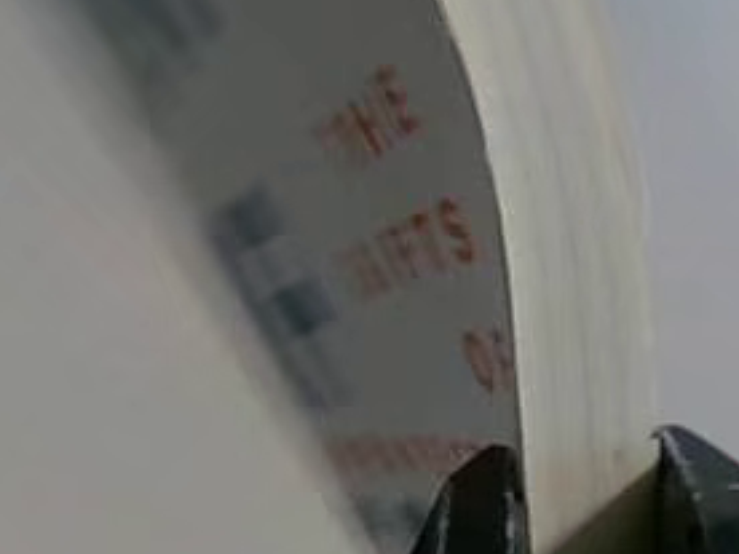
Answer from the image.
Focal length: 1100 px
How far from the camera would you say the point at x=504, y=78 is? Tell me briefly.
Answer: The point at x=504, y=78 is at a depth of 9.9 cm.
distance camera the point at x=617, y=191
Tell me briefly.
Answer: The point at x=617, y=191 sits 10.0 cm from the camera.
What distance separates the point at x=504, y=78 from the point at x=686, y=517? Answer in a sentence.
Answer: distance from the point at x=504, y=78 to the point at x=686, y=517 is roughly 4.2 cm
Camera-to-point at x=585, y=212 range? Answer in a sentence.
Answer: The point at x=585, y=212 lies at roughly 9.9 cm from the camera.
